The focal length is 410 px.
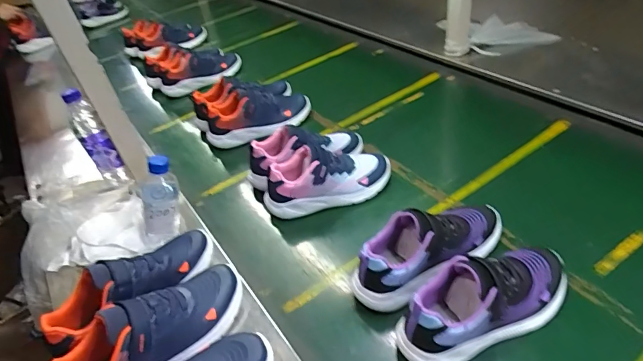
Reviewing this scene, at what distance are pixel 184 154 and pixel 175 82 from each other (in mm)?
302

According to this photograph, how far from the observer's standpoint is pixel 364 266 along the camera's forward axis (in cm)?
56.5

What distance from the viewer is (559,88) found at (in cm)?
90.4

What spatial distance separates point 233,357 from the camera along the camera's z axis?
49.7 centimetres

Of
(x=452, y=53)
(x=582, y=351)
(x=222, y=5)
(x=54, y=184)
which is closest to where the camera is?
(x=582, y=351)

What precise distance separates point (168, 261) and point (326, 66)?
0.823 meters

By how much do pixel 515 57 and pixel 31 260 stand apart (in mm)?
1163

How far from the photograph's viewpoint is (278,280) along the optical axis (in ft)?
2.209

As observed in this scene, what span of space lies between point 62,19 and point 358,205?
53.9cm

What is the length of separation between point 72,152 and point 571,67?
1.225m

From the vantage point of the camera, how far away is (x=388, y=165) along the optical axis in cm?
80.0

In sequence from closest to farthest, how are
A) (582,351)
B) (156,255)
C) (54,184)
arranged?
(582,351)
(156,255)
(54,184)

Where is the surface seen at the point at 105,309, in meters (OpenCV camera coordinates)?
(-0.264, 0.158, 0.503)

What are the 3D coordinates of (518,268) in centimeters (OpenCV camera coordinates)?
(26.4, 11.8, 55.2)

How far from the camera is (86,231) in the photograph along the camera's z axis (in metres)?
0.741

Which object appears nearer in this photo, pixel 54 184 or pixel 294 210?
pixel 294 210

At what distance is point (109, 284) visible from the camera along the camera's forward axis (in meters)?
0.538

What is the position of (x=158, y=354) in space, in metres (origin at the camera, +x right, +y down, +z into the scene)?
(-0.202, 0.216, 0.510)

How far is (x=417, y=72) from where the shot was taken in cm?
112.8

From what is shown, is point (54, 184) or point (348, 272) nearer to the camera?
point (348, 272)

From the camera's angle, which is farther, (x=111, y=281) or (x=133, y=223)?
(x=133, y=223)

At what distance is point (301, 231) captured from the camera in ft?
2.519

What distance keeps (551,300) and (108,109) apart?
2.296ft
